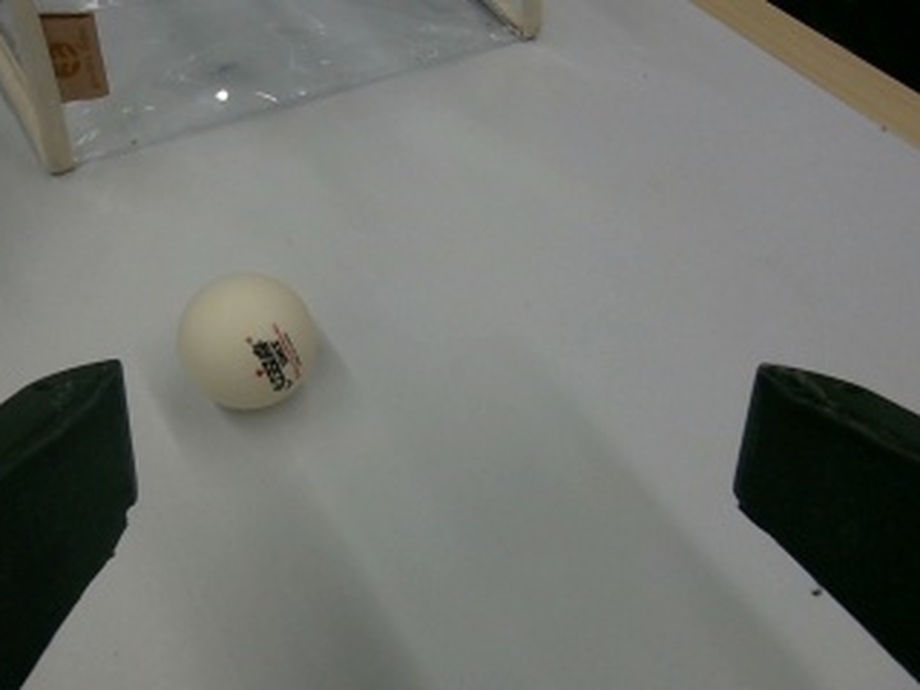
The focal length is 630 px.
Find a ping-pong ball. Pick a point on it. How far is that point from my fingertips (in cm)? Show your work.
Where the fingertips would meet: pixel (430, 392), depth ≈ 11.2 cm
Ping-pong ball: pixel (248, 337), depth ≈ 16.7 cm
Forward = object depth - fingertip depth = 16.7 - 11.2 = 5.5 cm
Right of the fingertips ≈ -4.4 cm
Down from the fingertips ≈ -1.0 cm
Straight-line distance = √(forward² + right² + down²) = √(5.5² + (-4.4)² + (-1.0)²) = 7.1 cm
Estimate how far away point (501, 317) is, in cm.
22.1
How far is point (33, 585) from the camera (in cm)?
6.4
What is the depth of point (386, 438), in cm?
19.1
